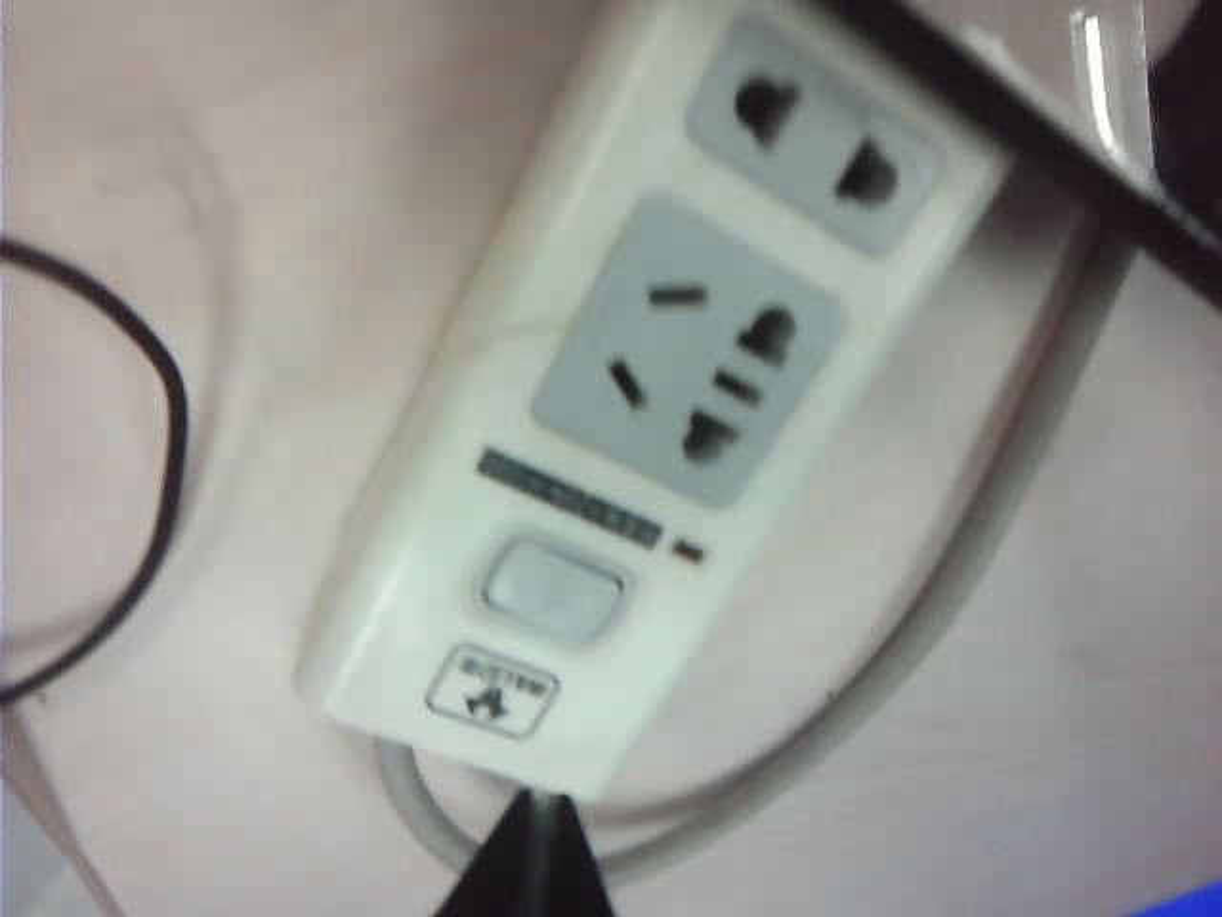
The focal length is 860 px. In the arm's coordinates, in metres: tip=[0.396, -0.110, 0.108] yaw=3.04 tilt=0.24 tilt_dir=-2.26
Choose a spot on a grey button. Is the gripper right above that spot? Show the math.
Grey button: at (541, 587)
Spot straight below the gripper: (532, 633)
Error right in the image ~ 0.001 m
Error up in the image ~ 0.008 m
Image right, in the arm's axes = (cos(yaw), sin(yaw)) = (cos(3.04), sin(3.04)) = (-0.995, 0.101)
Image up, in the arm's axes = (-sin(yaw), cos(yaw)) = (-0.101, -0.995)
Move = error right * image right + error up * image up = 0.001 * (-0.995, 0.101) + 0.008 * (-0.101, -0.995) = (-0.002, -0.008) m
Target = tip + move = (0.396, -0.110) + (-0.002, -0.008) = (0.394, -0.118) m
Length of the move = sqrt((-0.002)**2 + (-0.008)**2) = 0.008 m
Lined up (within 0.02 m)? 0.008 < 0.02, so yes
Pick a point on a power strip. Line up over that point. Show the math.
Power strip: at (736, 218)
Spot straight below the gripper: (532, 633)
Error right in the image ~ 0.026 m
Error up in the image ~ 0.061 m
Image right, in the arm's axes = (cos(yaw), sin(yaw)) = (cos(3.04), sin(3.04)) = (-0.995, 0.101)
Image up, in the arm's axes = (-sin(yaw), cos(yaw)) = (-0.101, -0.995)
Move = error right * image right + error up * image up = 0.026 * (-0.995, 0.101) + 0.061 * (-0.101, -0.995) = (-0.032, -0.058) m
Target = tip + move = (0.396, -0.110) + (-0.032, -0.058) = (0.364, -0.168) m
Length of the move = sqrt((-0.032)**2 + (-0.058)**2) = 0.066 m
Lined up to begin with (within 0.02 m)? 0.066 >= 0.02, so no
